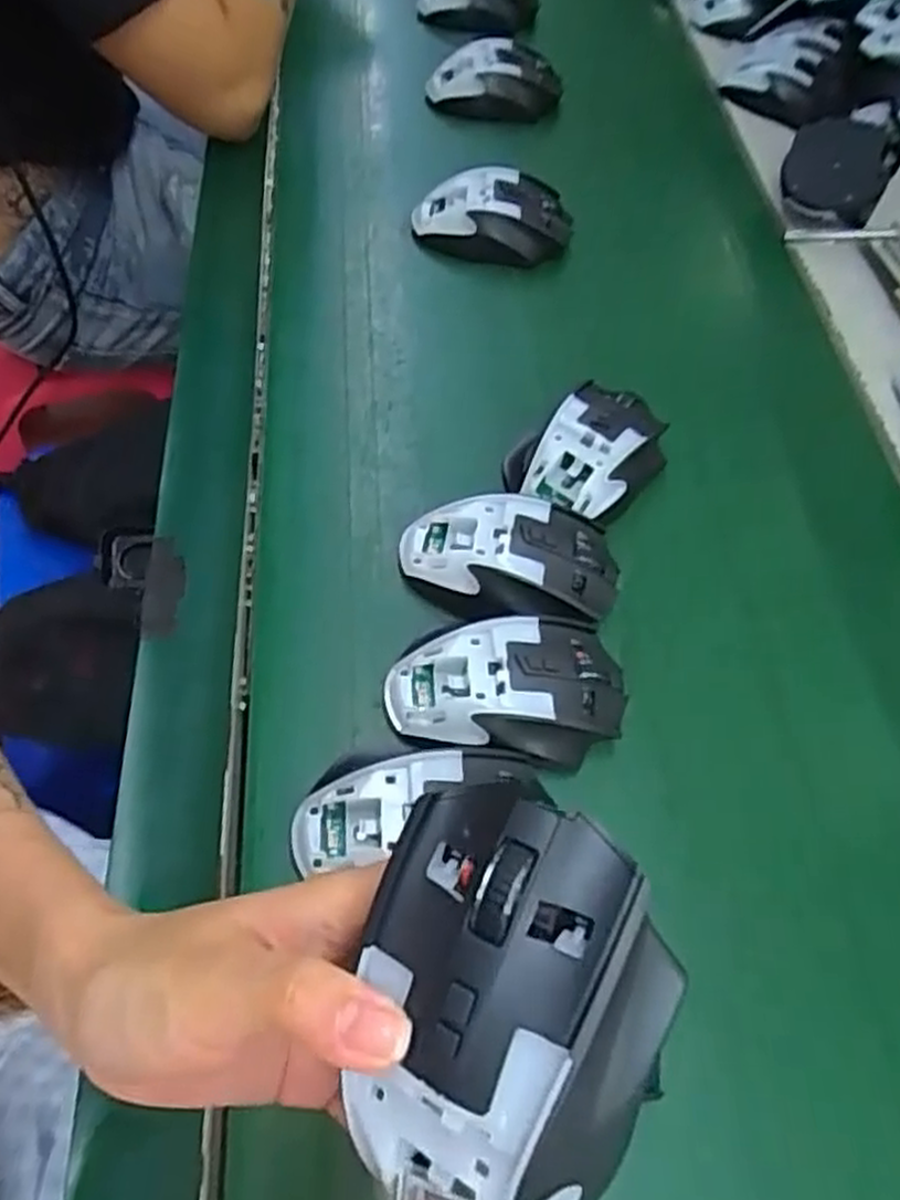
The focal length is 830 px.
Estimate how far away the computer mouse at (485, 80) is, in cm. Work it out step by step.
Opposite edges: (427, 80), (562, 94)
Real span ≈ 11.8 cm
Span in the image = √((562 - 427)² + (94 - 80)²) = 136 px
Depth = focal length · real span / span in the image = 830 · 11.8 / 136 = 72.0 cm
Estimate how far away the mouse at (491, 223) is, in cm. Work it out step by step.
Opposite edges: (411, 213), (572, 234)
Real span ≈ 12.1 cm
Span in the image = √((572 - 411)² + (234 - 213)²) = 162 px
Depth = focal length · real span / span in the image = 830 · 12.1 / 162 = 62.0 cm
